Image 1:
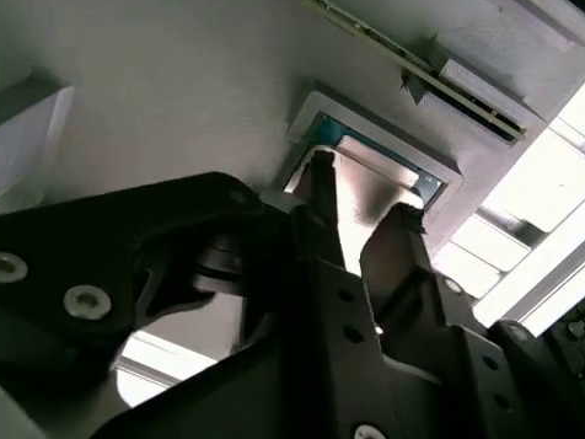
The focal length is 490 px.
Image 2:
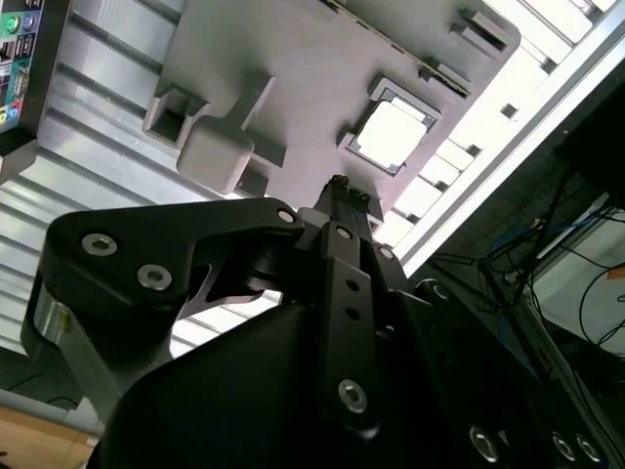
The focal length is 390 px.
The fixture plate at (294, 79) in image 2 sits 293 mm from the camera.
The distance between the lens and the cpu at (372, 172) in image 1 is 157 mm.
